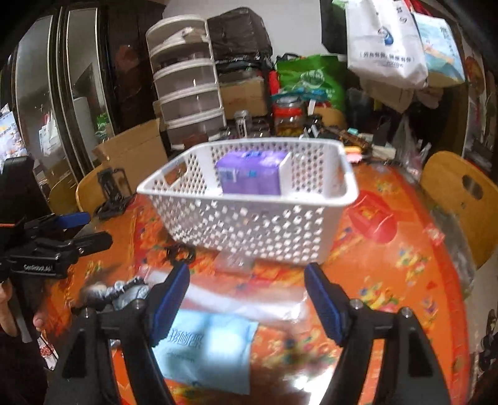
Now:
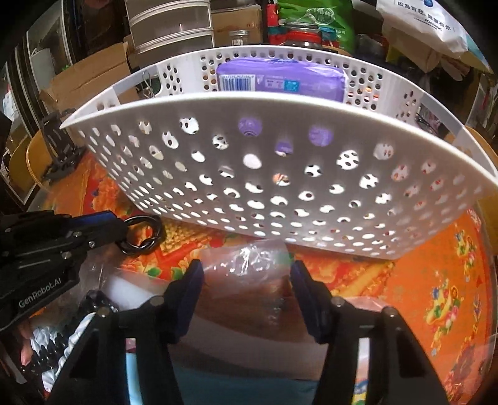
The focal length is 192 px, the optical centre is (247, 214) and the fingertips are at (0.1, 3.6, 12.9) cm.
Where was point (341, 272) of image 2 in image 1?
[281, 273]
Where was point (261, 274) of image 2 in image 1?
[235, 270]
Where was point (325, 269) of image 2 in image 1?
[271, 271]
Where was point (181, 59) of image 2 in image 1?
[199, 149]
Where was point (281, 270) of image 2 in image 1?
[247, 271]
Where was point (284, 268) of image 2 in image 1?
[248, 270]
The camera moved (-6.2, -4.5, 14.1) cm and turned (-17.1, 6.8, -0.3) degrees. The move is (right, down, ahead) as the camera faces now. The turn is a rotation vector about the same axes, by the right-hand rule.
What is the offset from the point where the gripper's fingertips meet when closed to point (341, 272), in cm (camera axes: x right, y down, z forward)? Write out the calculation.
Same point in image 1: (281, 273)
Lens distortion: too large to triangulate
Depth ≈ 13.9 cm
Right of the camera ≈ 7.8 cm
Down from the camera ≈ 4.8 cm
Offset = (right, down, depth) - fingertips = (7.8, 4.8, 13.9) - (0.1, 3.6, 12.9) = (7.7, 1.2, 1.0) cm
Would the fingertips close on that exact spot? no
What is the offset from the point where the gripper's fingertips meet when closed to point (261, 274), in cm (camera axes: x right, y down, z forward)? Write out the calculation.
Same point in image 1: (235, 270)
Lens distortion: small
Without the rotation = (235, 270) rotated by (17.1, -6.8, 0.3) degrees = (212, 211)
Disparity in y = 211 - 274 = -63 px
Pixels from centre = 211 - 214 = -3 px
Depth = (focal length · move down - pixels from centre · move ahead) / disparity = (192 · (-4.5) - (-3) · 14.1) / (-63) = (-864 - (-42.3)) / (-63) = -821.7 / (-63) = 13.0 cm
Right of the camera = (x - centre x) · depth / focal length = (261 - 247) · 13.0 / 192 = 0.9 cm
Down from the camera = (y - centre y) · depth / focal length = (274 - 214) · 13.0 / 192 = 4.1 cm
Offset = (right, down, depth) - fingertips = (0.9, 4.1, 13.0) - (0.1, 3.6, 12.9) = (0.8, 0.5, 0.1) cm
Would the fingertips close on that exact spot? yes
